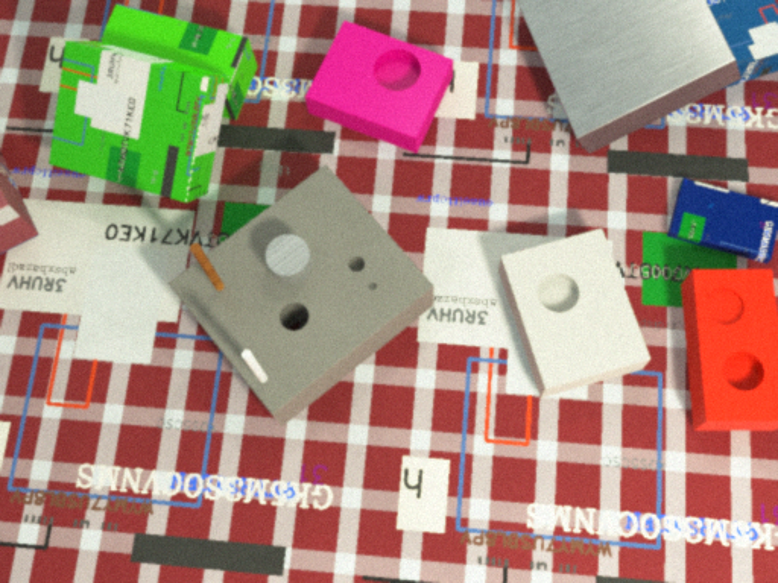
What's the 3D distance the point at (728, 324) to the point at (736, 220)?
approx. 76 mm
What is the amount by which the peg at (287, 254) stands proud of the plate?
approx. 17 mm
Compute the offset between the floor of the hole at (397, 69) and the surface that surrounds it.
approx. 11 mm
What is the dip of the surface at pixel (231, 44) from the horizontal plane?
approx. 0°
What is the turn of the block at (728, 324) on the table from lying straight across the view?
approx. 90°
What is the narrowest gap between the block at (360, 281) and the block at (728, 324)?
approx. 154 mm
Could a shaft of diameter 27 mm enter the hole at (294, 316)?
no
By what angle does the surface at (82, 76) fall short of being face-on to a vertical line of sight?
approx. 33°
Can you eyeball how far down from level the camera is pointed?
approx. 72°
